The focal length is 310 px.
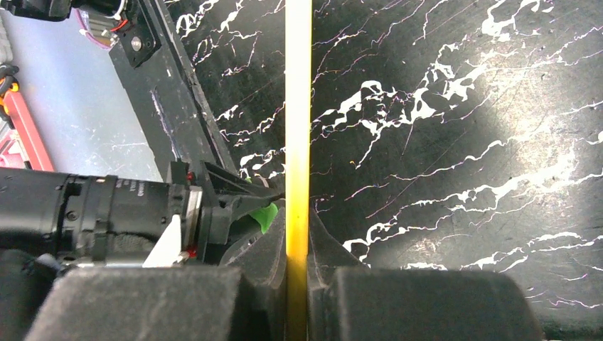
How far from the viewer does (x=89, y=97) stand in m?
0.55

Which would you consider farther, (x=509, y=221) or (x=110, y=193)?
(x=509, y=221)

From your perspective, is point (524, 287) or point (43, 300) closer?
point (43, 300)

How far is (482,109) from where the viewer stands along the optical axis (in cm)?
26.3

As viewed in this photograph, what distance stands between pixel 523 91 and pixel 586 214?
0.362 ft

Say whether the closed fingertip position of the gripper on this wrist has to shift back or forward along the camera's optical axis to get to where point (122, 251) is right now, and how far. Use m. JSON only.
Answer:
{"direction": "forward", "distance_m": 0.035}

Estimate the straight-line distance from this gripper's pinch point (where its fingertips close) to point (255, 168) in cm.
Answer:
25.3

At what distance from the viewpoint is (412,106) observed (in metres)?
0.29

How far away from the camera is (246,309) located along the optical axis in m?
0.04

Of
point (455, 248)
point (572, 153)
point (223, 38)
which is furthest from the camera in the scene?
point (223, 38)

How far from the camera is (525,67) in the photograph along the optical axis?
0.800ft

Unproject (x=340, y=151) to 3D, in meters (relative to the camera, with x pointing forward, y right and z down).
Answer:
(0.335, 0.042, -0.024)

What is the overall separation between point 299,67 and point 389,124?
0.790 feet

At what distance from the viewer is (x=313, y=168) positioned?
355mm

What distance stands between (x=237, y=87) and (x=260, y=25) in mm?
77

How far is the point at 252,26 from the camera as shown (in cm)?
35.8

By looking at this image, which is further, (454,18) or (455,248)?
(455,248)

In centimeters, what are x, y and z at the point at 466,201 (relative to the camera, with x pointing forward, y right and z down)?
(28.4, 15.3, 2.6)

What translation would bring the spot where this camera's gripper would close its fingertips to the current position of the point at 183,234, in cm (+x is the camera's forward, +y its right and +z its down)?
(3.3, -6.3, 1.8)

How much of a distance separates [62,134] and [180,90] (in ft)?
1.20

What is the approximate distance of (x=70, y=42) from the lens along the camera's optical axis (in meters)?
0.54

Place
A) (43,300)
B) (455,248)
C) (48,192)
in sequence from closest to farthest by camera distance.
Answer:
(43,300)
(48,192)
(455,248)

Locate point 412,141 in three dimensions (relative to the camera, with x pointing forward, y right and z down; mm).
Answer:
(297, 107, -31)

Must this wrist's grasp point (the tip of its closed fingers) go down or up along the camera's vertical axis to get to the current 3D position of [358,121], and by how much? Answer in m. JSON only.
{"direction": "up", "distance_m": 0.072}

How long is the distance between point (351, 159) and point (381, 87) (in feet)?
0.26

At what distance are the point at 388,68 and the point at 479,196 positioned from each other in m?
0.14

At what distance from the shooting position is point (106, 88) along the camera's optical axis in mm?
517
